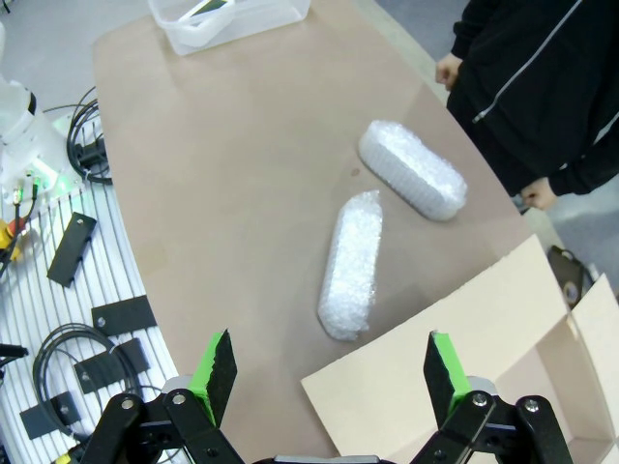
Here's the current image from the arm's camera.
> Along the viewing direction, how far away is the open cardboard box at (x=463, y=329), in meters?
Approximately 0.343 m
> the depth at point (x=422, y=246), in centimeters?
Approximately 50.4 cm
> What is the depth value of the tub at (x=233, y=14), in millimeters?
Approximately 542 mm
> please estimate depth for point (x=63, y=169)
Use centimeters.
Approximately 63.0 cm
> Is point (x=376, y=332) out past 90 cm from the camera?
No
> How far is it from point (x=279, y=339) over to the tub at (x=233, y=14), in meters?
Approximately 0.561 m
